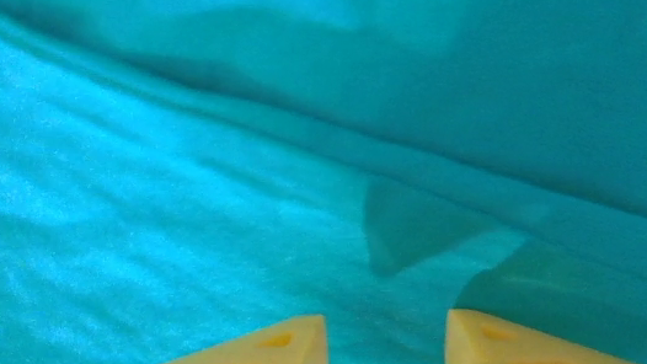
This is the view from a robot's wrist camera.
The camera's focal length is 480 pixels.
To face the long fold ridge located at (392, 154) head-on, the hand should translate 0.1cm right and 3.4cm up.
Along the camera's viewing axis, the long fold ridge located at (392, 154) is 8.8cm out.
